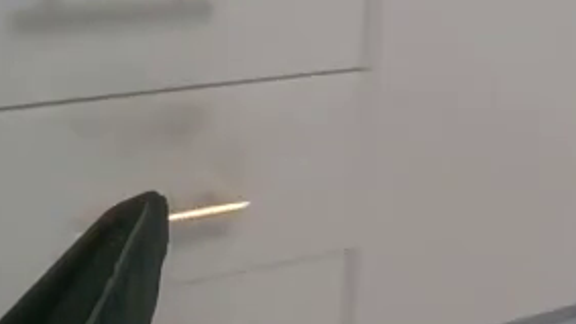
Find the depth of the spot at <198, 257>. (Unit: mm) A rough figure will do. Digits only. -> 693
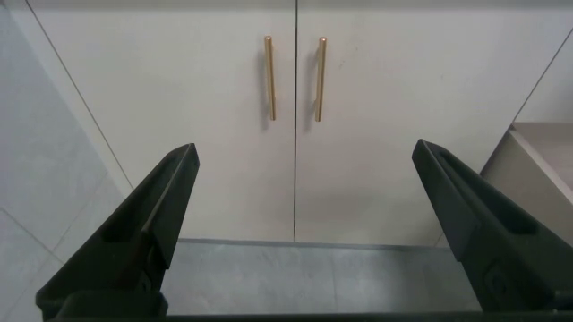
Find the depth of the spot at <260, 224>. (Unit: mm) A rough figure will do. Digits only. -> 758
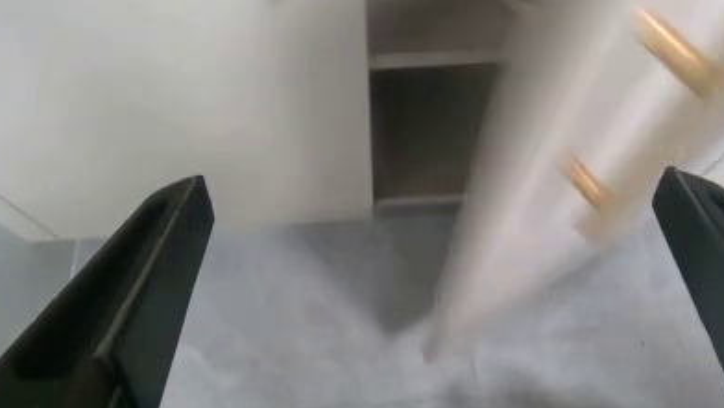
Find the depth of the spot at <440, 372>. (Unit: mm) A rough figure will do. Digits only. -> 768
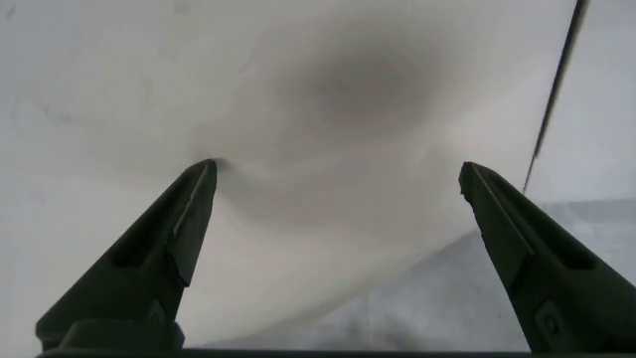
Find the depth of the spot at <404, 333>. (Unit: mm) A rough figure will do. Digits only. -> 588
